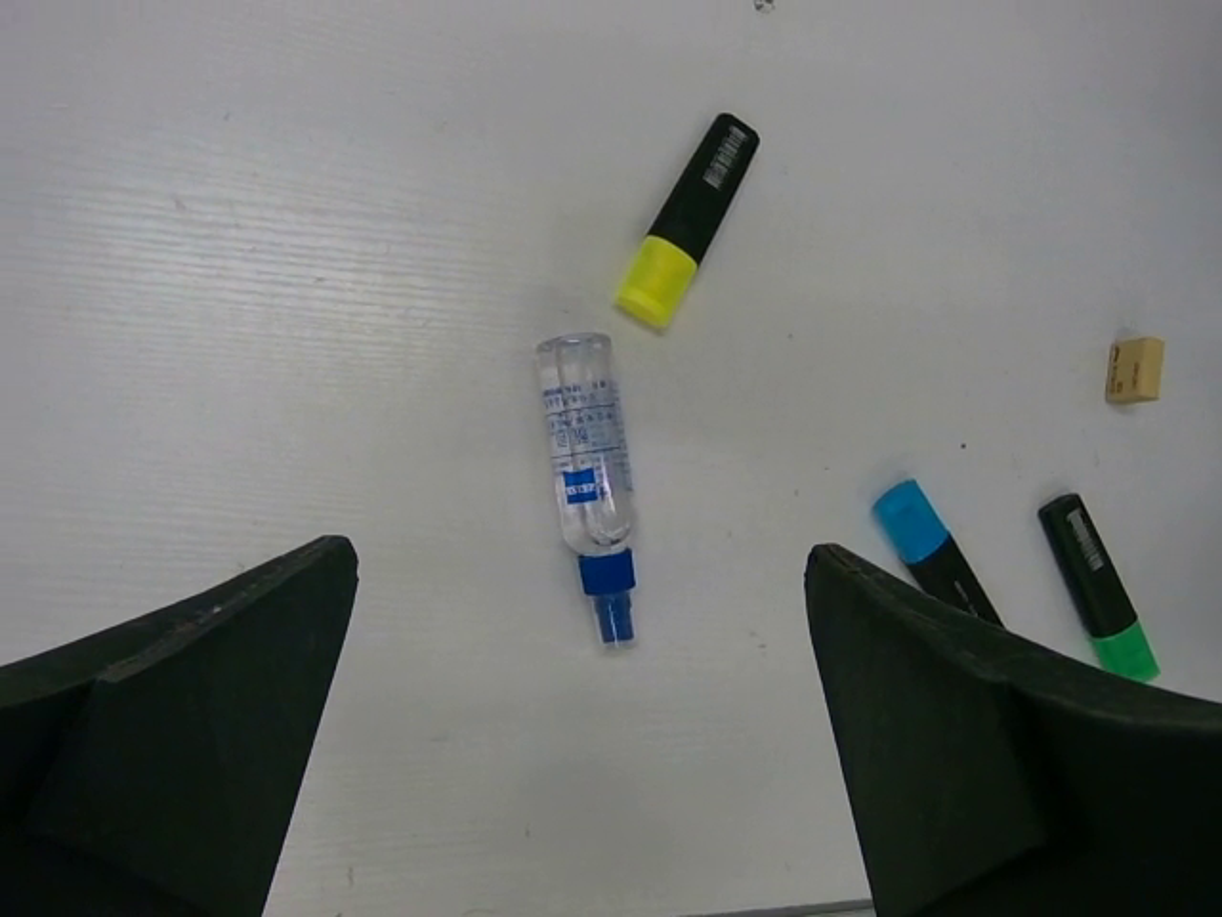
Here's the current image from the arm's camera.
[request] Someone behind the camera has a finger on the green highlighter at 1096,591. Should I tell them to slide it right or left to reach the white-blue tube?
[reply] Left.
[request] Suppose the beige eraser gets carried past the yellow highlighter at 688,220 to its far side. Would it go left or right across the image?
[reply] Left.
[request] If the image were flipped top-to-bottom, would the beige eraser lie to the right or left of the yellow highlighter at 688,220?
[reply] Right.
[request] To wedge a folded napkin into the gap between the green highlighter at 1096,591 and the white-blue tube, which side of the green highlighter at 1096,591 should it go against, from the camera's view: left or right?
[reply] Left.
